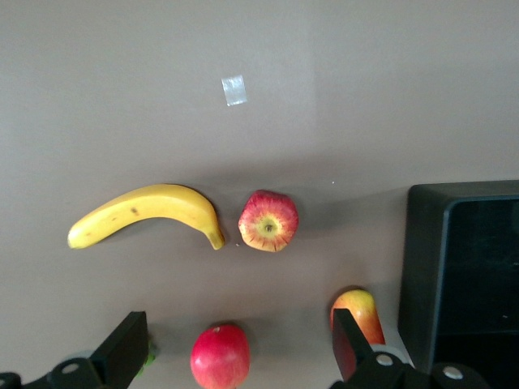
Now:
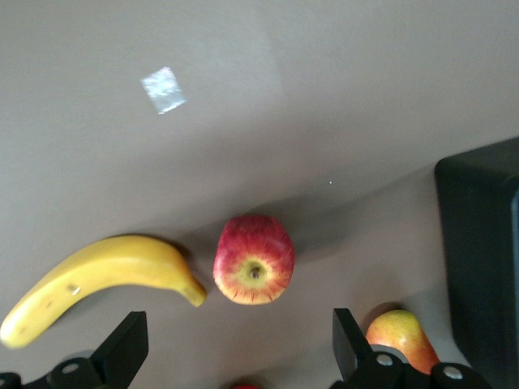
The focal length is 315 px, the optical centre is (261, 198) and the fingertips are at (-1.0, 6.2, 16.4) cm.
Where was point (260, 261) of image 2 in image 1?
[274, 220]
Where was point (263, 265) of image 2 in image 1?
[275, 223]
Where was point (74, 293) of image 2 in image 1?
[134, 215]
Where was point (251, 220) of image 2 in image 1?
[273, 193]
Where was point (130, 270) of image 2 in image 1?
[178, 209]
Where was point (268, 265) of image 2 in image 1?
[279, 223]
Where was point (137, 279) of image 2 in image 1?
[181, 216]
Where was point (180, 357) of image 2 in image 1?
[188, 291]
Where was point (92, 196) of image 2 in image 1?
[161, 151]
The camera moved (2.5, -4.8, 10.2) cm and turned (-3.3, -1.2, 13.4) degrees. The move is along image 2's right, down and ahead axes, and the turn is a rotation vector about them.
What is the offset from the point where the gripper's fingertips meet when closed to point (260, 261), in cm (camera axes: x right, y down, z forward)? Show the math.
In image 1: (274, 220)
Lens distortion: small
Corrected for the turn = (274, 220) rotated by (3.3, 1.2, -13.4) degrees = (283, 198)
Parallax in y = 198 - 261 = -63 px
Pixels from centre = 198 - 198 = 0 px
Depth = (focal length × move down - pixels from centre × move ahead) / parallax = (315 × (-4.8) - 0 × 10.2) / (-63) = (-1512 - 0) / (-63) = -1512 / (-63) = 24.0 cm
Right of the camera = (x - centre x) × depth / focal length = (260 - 261) × 24.0 / 315 = -0.1 cm
Down from the camera = (y - centre y) × depth / focal length = (261 - 198) × 24.0 / 315 = 4.8 cm
Offset = (right, down, depth) - fingertips = (-0.1, 4.8, 24.0) - (-1.0, 6.2, 16.4) = (0.9, -1.4, 7.6) cm
Would the fingertips close on that exact spot? no
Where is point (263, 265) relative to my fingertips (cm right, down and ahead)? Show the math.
In image 1: (275, 223)
Lens distortion: small
Corrected for the turn = (275, 223) rotated by (3.3, 1.2, -13.4) degrees = (285, 200)
Parallax in y = 200 - 265 = -65 px
Pixels from centre = 200 - 198 = 2 px
Depth = (focal length × move down - pixels from centre × move ahead) / parallax = (315 × (-4.8) - 2 × 10.2) / (-65) = (-1512 - 20.4) / (-65) = -1532.4 / (-65) = 23.6 cm
Right of the camera = (x - centre x) × depth / focal length = (263 - 261) × 23.6 / 315 = 0.1 cm
Down from the camera = (y - centre y) × depth / focal length = (265 - 198) × 23.6 / 315 = 5.0 cm
Offset = (right, down, depth) - fingertips = (0.1, 5.0, 23.6) - (-1.0, 6.2, 16.4) = (1.1, -1.2, 7.2) cm
Would the fingertips close on that exact spot? no
